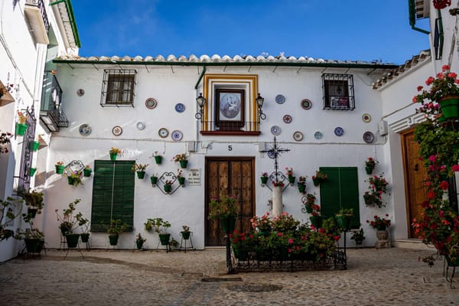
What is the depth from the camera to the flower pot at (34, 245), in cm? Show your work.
Edge pixels: (25, 245), (44, 245)
True size across the view ≈ 36.7 cm
Apparent size = 44 − 25 = 19 px
Focal length ≈ 400 px
Depth = focal length × true size / apparent size = 400 × 36.7 / 19 = 772.6 cm
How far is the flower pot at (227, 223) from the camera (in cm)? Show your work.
Edge pixels: (229, 216), (228, 234)
True size across the view ≈ 27.6 cm
Apparent size = √((229 − 228)² + (234 − 216)²) = 18 px
Depth = focal length × true size / apparent size = 400 × 27.6 / 18 = 613.3 cm
